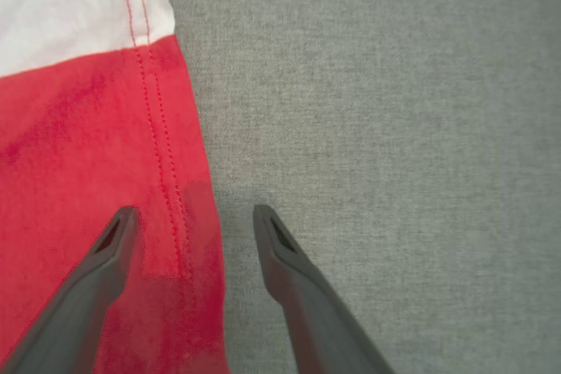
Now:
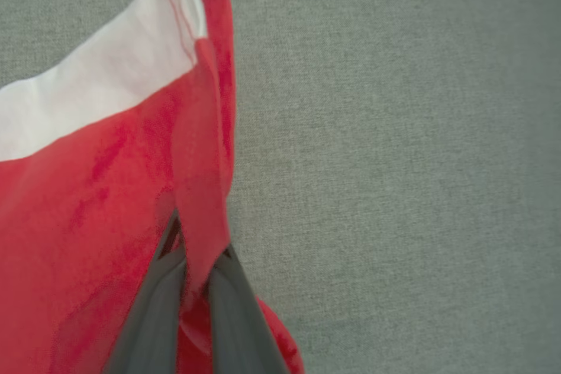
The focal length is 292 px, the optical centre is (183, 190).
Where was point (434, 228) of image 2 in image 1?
out of view
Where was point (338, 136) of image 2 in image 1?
[498, 95]
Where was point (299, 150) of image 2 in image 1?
[451, 105]
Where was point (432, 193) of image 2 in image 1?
out of view
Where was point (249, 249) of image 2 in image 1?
[380, 220]
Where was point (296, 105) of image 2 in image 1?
[449, 51]
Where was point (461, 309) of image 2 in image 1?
out of view
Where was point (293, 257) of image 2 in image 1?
[433, 236]
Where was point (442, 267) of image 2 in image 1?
out of view
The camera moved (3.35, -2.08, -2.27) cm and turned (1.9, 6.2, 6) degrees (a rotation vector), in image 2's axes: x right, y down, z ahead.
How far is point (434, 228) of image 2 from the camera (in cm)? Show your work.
In image 1: out of view, so can't triangulate
Estimated depth ≈ 15.5 cm
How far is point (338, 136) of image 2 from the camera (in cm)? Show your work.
In image 1: (498, 95)
Lens distortion: too large to triangulate
Estimated depth ≈ 15.6 cm
